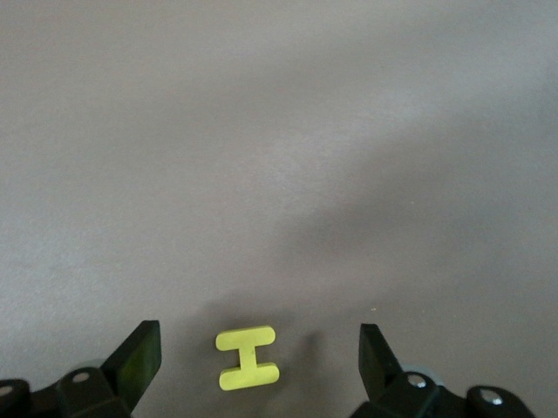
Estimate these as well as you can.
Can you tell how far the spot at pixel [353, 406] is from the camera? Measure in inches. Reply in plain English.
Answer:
The spot at pixel [353, 406] sits about 7.5 inches away.
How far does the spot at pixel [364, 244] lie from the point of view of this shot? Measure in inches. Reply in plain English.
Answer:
Roughly 8.0 inches from the viewpoint.
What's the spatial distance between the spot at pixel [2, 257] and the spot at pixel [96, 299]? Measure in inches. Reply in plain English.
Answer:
They're about 2.1 inches apart.
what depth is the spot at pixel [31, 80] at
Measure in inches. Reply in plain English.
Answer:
It's roughly 7.4 inches from the lens.
